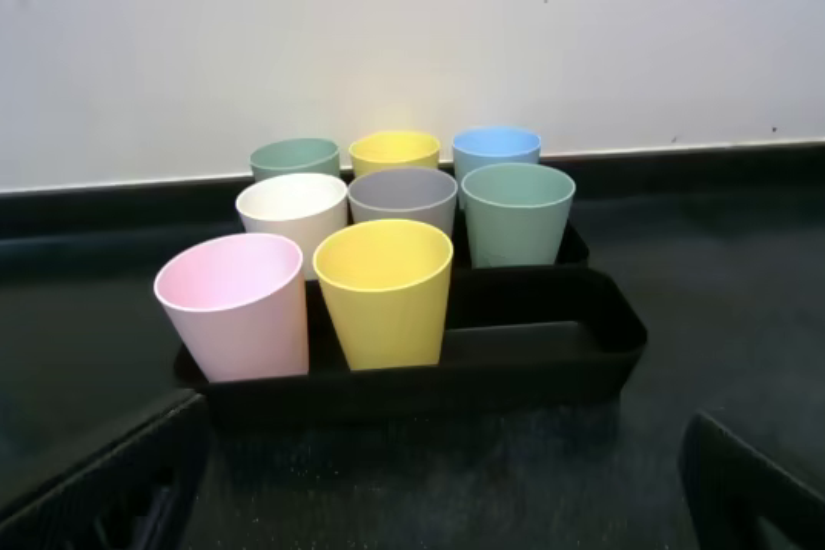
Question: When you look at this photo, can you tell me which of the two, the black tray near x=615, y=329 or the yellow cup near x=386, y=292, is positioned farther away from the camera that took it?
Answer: The black tray.

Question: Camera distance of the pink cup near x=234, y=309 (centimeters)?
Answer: Estimated at 23 cm.

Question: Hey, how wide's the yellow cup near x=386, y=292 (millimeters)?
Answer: It's about 63 mm across.

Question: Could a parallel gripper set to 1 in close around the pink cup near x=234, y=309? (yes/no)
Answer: No.

